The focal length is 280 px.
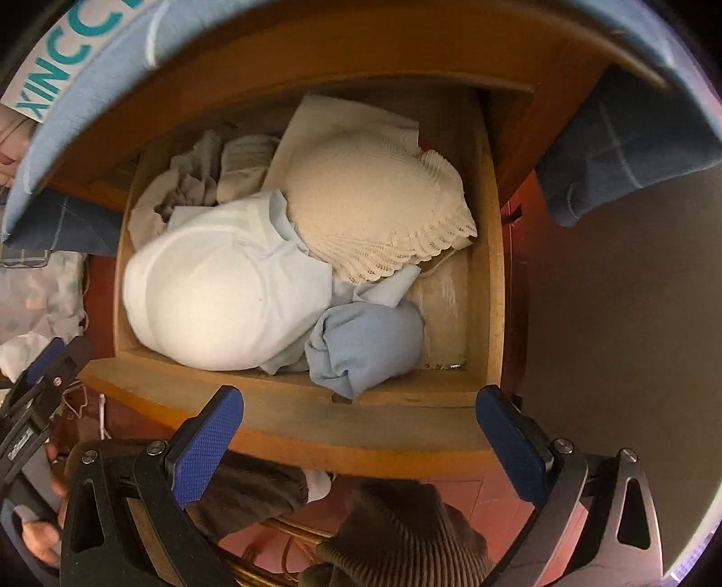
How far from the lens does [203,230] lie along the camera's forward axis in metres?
0.16

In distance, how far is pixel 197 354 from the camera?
0.16 metres

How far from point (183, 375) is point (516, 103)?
290 mm

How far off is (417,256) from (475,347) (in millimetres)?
75

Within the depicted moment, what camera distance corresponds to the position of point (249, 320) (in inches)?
6.17

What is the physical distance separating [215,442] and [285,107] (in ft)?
1.04

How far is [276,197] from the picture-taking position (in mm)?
159

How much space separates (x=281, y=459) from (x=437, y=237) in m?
0.15

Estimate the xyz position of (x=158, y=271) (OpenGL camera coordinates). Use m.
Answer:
(-0.147, 0.026, -0.164)

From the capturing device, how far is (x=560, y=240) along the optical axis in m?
0.25

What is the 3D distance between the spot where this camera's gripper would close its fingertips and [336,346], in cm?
2.6

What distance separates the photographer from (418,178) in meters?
0.15

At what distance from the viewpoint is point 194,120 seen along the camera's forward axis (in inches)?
4.82

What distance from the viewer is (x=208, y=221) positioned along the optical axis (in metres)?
0.16

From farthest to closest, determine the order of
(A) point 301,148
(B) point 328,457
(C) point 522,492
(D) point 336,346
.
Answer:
(A) point 301,148, (D) point 336,346, (B) point 328,457, (C) point 522,492

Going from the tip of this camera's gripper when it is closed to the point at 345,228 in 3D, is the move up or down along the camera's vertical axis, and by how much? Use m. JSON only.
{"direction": "up", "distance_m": 0.083}

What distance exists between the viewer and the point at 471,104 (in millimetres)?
153

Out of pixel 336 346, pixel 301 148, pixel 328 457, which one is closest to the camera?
pixel 328 457

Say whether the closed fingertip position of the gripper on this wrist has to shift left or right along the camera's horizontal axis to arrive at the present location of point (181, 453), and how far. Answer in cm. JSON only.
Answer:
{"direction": "left", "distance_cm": 5.3}

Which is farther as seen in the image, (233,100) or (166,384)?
(166,384)

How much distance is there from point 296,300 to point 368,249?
0.05 m

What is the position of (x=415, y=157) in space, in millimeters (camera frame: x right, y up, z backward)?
(39, 101, -165)

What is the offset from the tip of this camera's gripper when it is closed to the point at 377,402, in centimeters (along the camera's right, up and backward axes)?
(1.1, -2.0, -2.8)

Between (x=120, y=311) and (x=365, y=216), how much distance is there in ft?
0.89

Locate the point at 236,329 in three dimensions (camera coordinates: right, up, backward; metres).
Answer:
(-0.074, -0.013, -0.156)

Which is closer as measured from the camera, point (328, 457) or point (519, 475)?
point (519, 475)
